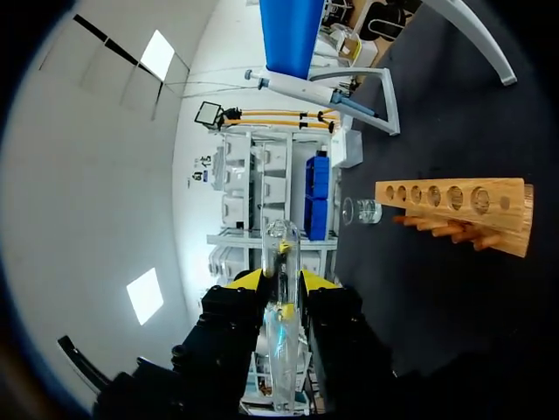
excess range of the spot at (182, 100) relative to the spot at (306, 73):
2.02 meters
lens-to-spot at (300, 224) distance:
2.42 meters
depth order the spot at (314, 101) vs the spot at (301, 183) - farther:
The spot at (301, 183)
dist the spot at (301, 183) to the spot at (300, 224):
0.54 meters
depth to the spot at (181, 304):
2.45 meters
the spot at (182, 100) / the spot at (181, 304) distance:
3.35 meters
